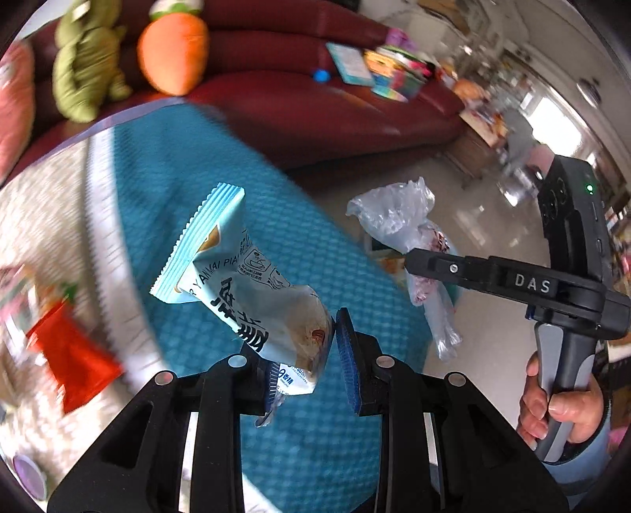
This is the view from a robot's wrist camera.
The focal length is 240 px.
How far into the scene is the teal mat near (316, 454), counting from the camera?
15.3 cm.
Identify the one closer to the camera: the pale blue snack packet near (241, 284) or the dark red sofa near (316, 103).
The pale blue snack packet.
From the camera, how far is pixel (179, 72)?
52.5 cm.
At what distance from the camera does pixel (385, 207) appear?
17.1 cm.
